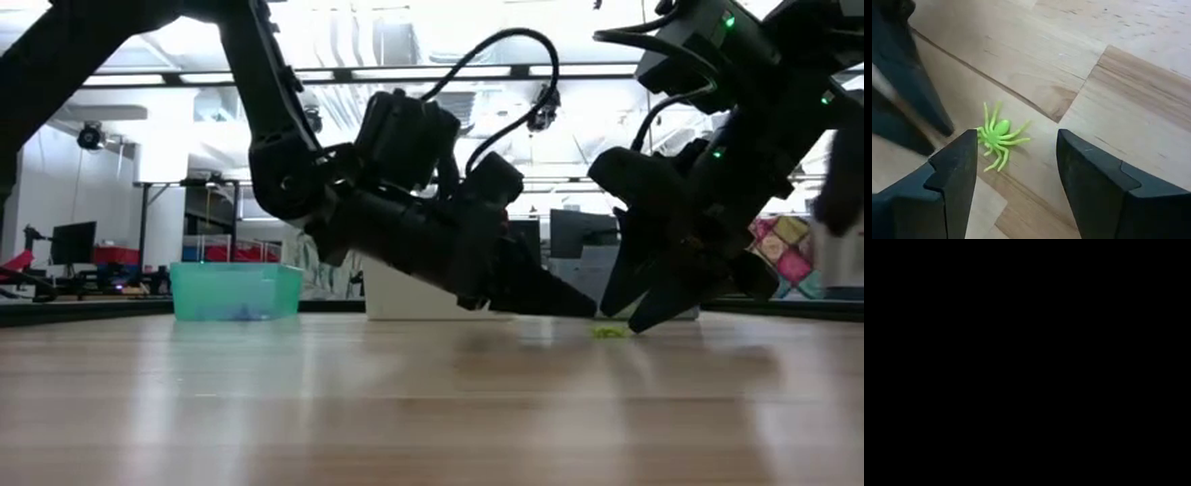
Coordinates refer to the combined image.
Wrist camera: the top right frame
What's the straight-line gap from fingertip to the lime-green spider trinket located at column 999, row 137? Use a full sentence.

The lime-green spider trinket located at column 999, row 137 sits 0.018 m from the gripper's fingertips.

